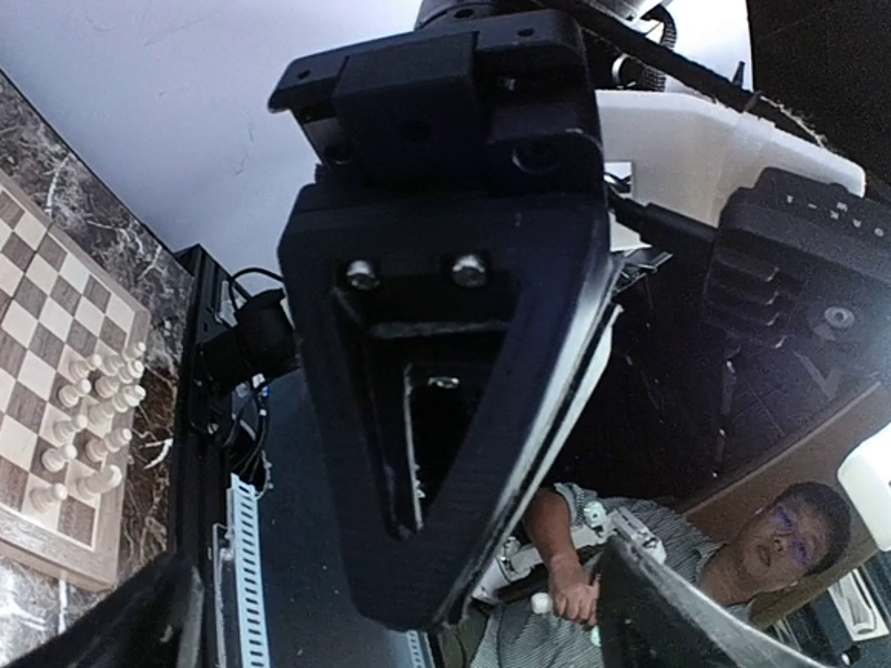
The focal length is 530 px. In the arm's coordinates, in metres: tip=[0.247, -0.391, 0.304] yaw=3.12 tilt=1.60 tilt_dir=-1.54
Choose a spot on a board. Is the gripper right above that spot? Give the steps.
Board: at (11, 303)
Spot straight below the gripper: (399, 580)
Offset right in the image ~ -0.123 m
Offset up in the image ~ 0.239 m
Image right, in the arm's axes = (cos(yaw), sin(yaw)) = (cos(3.12), sin(3.12)) = (-1.000, 0.022)
Image up, in the arm's axes = (-sin(yaw), cos(yaw)) = (-0.022, -1.000)
Move = offset right * image right + offset up * image up = -0.123 * (-1.000, 0.022) + 0.239 * (-0.022, -1.000) = (0.118, -0.242) m
Goal = tip + move = (0.247, -0.391) + (0.118, -0.242) = (0.365, -0.633) m
Distance to move = sqrt(0.118**2 + (-0.242)**2) = 0.269 m
Lined up (within 0.02 m)? 0.269 >= 0.02, so no
